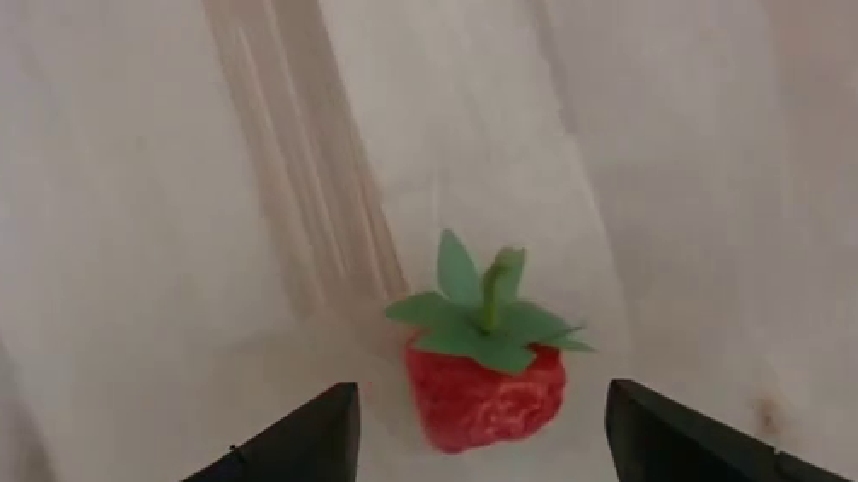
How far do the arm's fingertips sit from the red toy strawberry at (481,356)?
13 millimeters
